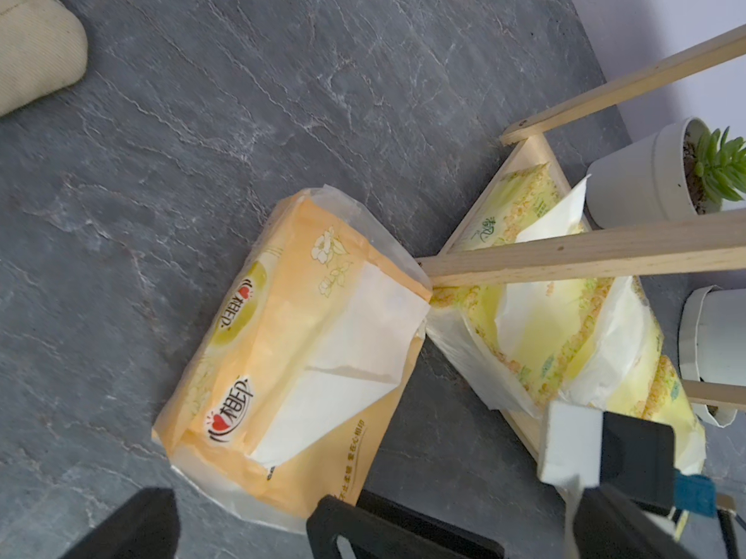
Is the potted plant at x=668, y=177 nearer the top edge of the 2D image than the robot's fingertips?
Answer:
yes
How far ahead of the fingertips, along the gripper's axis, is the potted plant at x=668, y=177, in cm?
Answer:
28.4 centimetres
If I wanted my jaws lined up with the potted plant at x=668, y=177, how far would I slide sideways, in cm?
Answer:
right 25.0 centimetres
